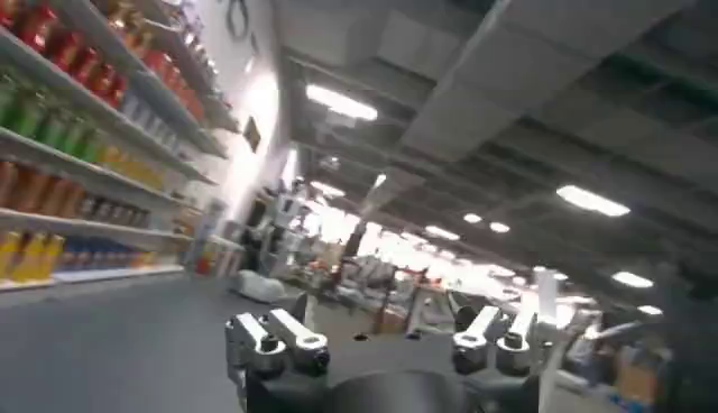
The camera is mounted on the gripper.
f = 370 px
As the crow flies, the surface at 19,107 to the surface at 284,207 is 3.97 meters.
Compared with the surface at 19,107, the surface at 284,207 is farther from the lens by 3.95 meters.
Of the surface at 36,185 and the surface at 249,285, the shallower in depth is the surface at 36,185.
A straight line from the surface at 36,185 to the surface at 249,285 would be 3.59 meters long.
